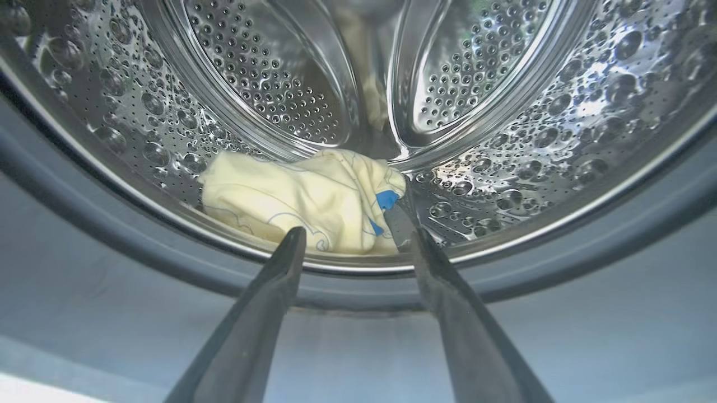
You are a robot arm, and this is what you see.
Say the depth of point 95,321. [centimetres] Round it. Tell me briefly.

About 10 cm.

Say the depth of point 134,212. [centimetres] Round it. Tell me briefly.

About 15 cm.

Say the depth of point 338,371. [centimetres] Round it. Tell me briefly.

About 13 cm.

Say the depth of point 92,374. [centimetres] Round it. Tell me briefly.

About 9 cm.

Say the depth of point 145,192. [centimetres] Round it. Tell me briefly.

About 15 cm.

